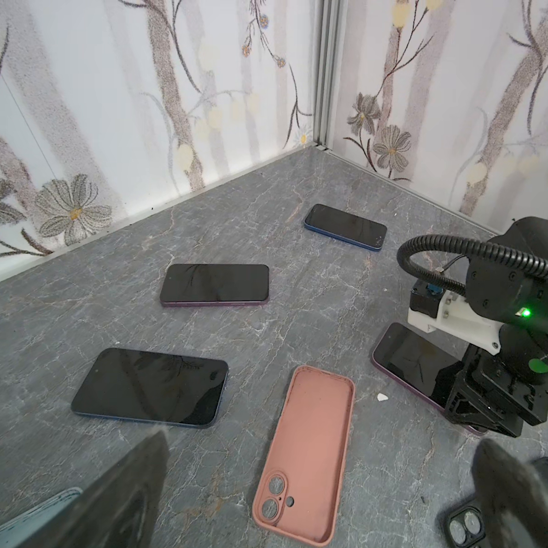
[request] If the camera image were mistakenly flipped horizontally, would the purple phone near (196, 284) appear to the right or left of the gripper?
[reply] right
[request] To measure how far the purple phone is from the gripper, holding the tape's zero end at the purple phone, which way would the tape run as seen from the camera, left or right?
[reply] right
